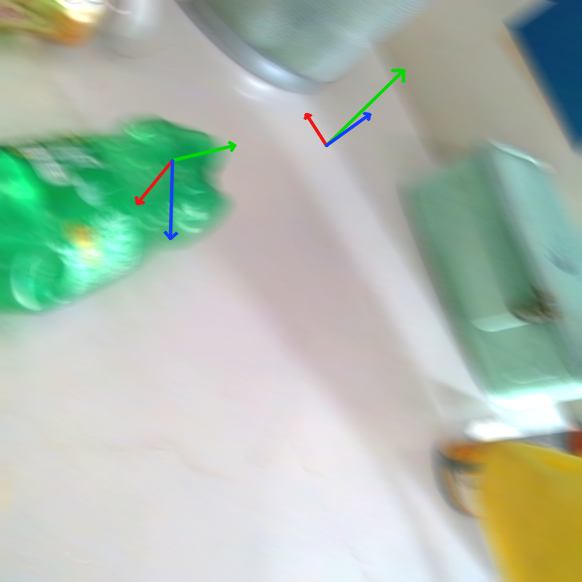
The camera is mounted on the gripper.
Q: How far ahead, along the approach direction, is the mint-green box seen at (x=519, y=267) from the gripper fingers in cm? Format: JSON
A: {"result_cm": 31.4}
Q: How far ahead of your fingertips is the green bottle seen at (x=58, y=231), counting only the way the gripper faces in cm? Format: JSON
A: {"result_cm": 8.1}
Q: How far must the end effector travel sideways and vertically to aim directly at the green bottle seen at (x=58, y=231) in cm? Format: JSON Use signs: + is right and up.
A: {"right_cm": -5.8, "up_cm": 2.2}
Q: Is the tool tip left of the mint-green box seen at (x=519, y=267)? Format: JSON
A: {"result": true}
